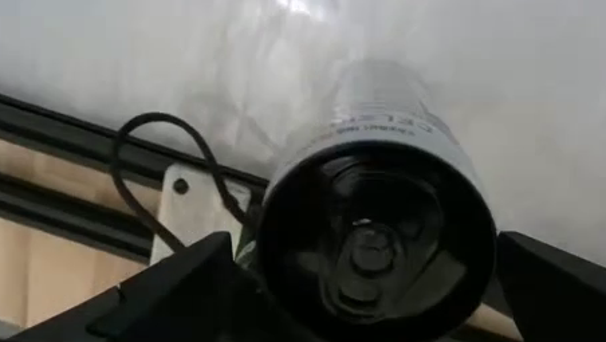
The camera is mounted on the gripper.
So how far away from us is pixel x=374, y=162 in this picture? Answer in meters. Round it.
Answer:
0.10
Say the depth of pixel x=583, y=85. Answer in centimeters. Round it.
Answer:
26
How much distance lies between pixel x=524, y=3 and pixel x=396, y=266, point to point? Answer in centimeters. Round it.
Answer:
22
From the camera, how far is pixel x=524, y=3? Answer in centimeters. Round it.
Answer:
25
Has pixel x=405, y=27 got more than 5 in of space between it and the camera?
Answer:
yes
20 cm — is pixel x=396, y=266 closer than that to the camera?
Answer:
yes
